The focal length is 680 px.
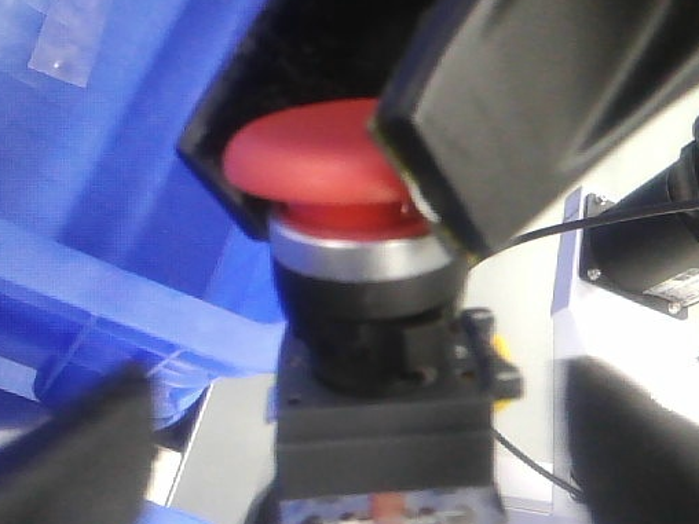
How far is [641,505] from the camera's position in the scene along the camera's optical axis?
0.285 ft

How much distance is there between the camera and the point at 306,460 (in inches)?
4.64

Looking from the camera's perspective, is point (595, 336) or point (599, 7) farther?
point (595, 336)

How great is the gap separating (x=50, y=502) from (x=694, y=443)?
7.5cm

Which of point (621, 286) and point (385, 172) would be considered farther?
point (621, 286)

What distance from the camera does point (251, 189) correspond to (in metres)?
0.108

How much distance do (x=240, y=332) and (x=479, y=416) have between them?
10.1 cm

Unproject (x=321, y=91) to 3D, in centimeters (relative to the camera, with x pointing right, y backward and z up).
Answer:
(-0.5, -13.2, 3.3)

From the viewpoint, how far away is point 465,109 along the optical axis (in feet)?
0.305

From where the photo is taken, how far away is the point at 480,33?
89 millimetres

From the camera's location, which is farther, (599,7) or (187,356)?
(187,356)

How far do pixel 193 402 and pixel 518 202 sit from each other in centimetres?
25.3

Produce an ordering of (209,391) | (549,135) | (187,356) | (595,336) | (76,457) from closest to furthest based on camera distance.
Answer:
(76,457) → (549,135) → (187,356) → (209,391) → (595,336)

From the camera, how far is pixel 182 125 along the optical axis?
0.382 meters

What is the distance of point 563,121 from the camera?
0.344ft

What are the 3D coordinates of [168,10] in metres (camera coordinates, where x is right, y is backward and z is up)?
(-0.108, -0.405, 0.150)

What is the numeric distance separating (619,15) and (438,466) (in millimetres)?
77

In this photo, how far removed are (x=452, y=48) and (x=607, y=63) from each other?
0.101ft

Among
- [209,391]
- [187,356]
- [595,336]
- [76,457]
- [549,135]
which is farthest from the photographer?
[595,336]

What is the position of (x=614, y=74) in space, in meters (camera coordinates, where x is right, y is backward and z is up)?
(0.040, -0.103, 0.029)

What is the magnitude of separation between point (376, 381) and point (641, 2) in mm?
72

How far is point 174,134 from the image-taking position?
1.240 ft

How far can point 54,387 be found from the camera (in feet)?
0.934
